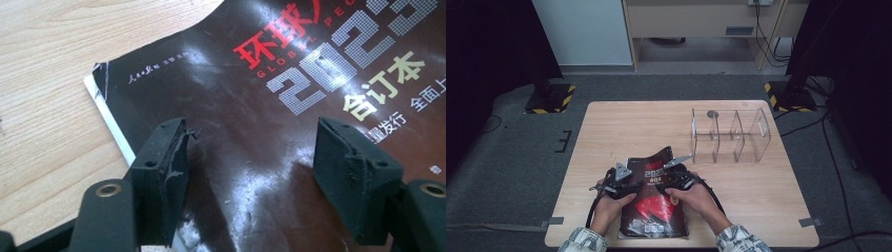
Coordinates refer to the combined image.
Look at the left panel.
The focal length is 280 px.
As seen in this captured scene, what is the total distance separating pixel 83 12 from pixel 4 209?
12.4 cm

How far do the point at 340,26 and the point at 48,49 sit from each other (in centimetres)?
15.7

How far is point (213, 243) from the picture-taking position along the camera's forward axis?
8.5 cm

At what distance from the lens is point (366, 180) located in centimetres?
6.6

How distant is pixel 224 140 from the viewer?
0.338 feet

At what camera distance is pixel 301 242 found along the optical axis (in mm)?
84

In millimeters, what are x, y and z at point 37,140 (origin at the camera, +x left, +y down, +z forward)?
(85, 7, 127)

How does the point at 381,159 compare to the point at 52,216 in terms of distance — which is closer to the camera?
the point at 381,159

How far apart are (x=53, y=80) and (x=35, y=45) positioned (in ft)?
0.11

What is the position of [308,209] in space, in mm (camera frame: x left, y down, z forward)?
(-27, 27, 89)

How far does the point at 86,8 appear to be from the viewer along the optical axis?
17.8 cm

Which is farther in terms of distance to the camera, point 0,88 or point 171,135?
point 0,88

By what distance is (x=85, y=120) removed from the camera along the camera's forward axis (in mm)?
132

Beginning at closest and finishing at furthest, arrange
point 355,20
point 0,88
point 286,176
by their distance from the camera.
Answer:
1. point 286,176
2. point 355,20
3. point 0,88

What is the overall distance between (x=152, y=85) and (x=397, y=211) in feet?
0.34

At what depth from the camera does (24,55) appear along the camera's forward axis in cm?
15.7

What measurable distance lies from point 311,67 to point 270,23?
36 mm

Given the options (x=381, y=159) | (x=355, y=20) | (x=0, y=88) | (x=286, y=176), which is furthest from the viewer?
(x=0, y=88)

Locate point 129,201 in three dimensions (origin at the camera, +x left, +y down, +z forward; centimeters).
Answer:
(2.1, 1.7, 6.2)

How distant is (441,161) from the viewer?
3.70 inches

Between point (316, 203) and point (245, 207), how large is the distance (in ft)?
0.08

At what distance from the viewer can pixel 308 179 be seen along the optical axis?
9.5 cm

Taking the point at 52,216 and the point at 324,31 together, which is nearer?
the point at 52,216
